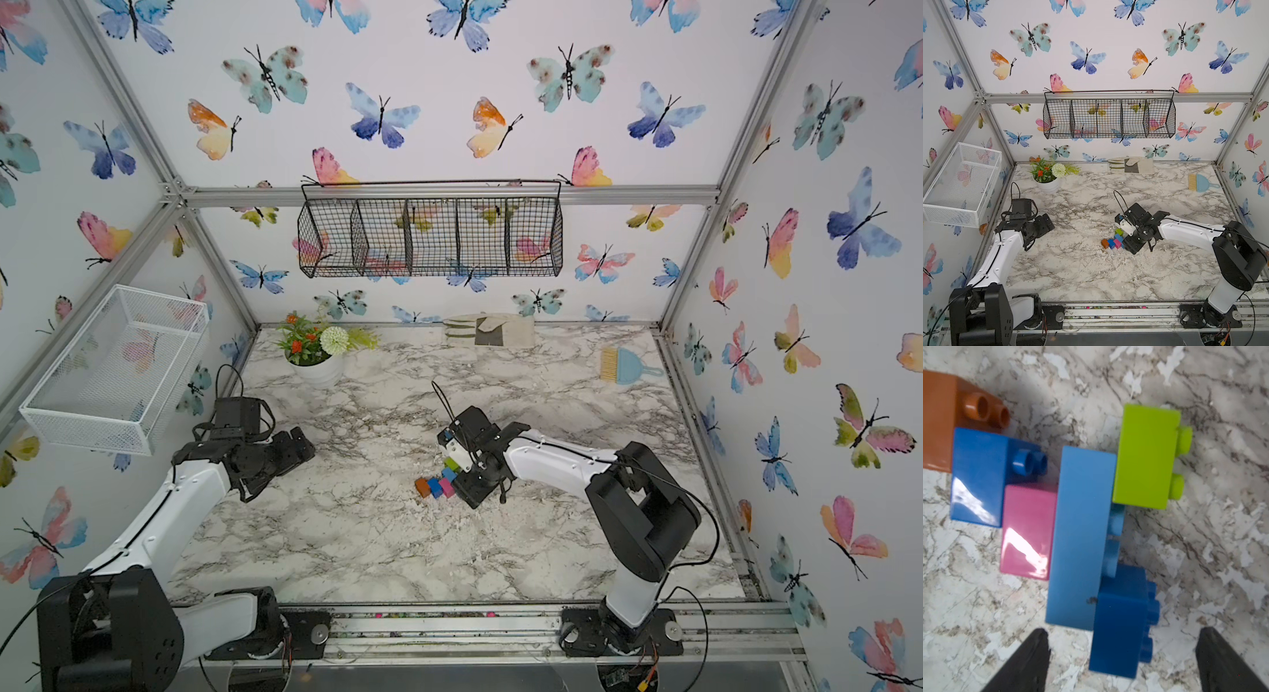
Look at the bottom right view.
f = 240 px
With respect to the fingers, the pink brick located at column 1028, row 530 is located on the left.
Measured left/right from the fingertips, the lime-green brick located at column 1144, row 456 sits 9 mm to the right.
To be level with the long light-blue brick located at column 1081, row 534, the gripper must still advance 12 mm.
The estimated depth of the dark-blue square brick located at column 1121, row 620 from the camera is 91 mm.
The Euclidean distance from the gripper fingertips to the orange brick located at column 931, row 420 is 105 mm.
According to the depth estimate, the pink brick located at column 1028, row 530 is 88 mm from the camera.
